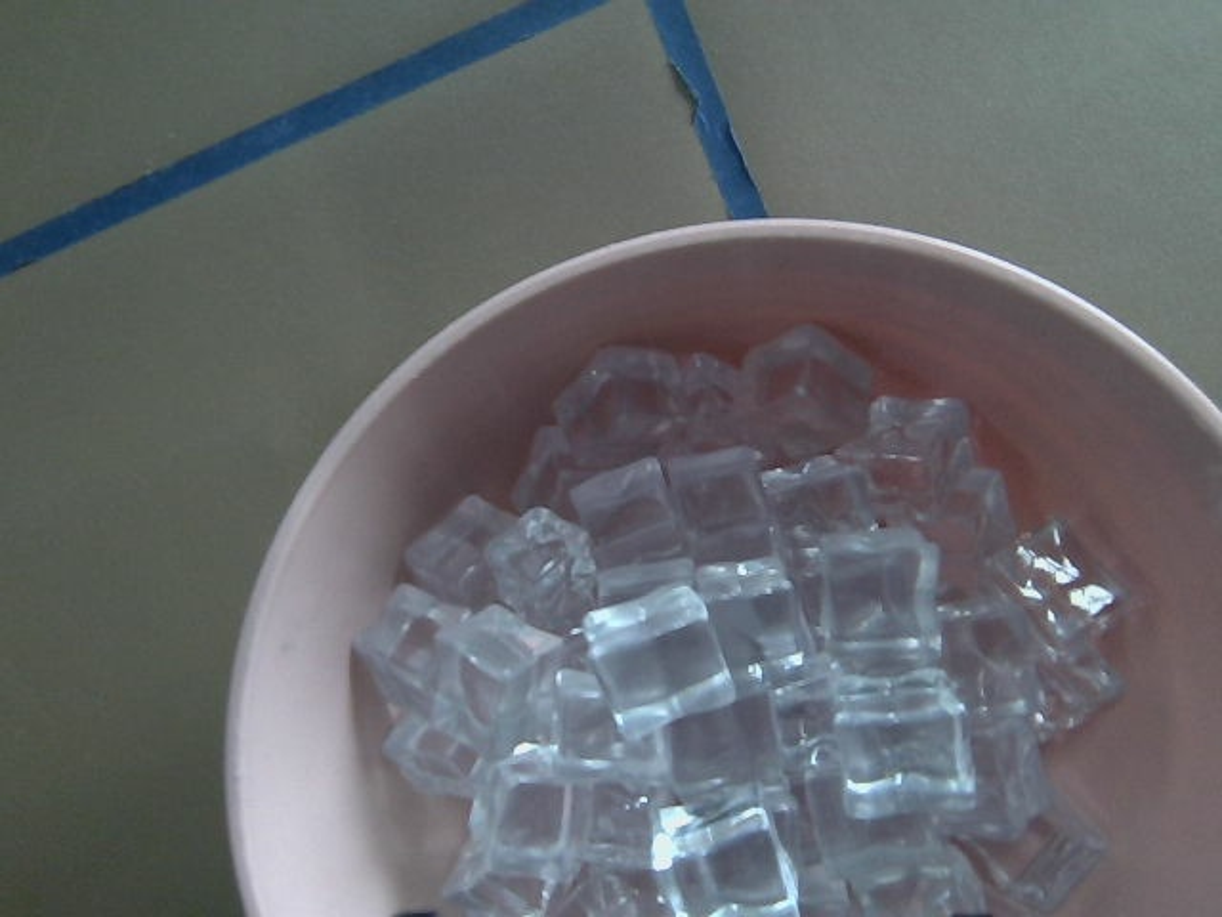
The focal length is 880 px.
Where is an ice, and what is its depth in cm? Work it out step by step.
Pixel: (655, 654)
Endpoints: (635, 600), (677, 714)
Apparent size = √((677 − 635)² + (714 − 600)²) = 121 px
Actual size ≈ 2.4 cm
Depth = focal length × actual size ÷ apparent size = 880 × 2.4 ÷ 121 = 17.5 cm
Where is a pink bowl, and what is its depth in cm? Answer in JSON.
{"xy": [1104, 440], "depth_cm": 17.7}
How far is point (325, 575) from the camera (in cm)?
18.2
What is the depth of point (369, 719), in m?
0.21
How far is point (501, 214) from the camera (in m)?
0.26
